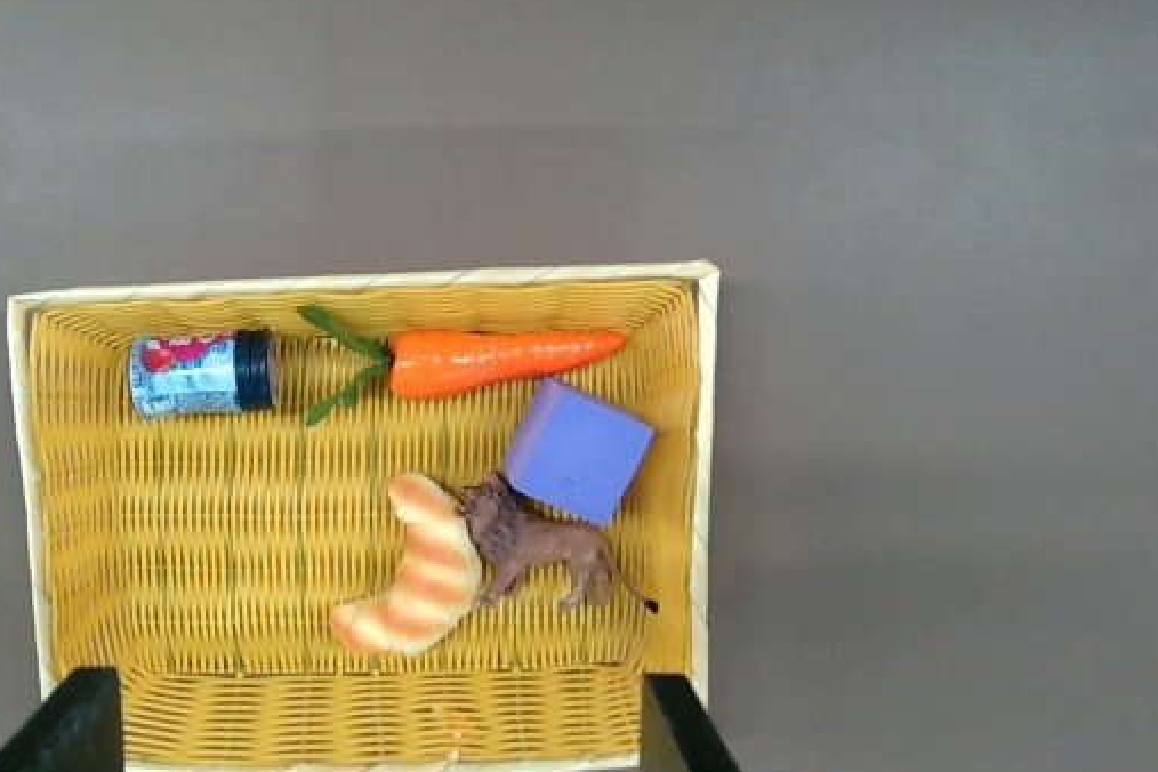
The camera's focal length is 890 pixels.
the carrot observed depth: 51.8cm
small jar position in the image: (204, 375)
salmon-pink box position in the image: can't see any salmon-pink box
toy animal in view: 1
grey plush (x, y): not in the image
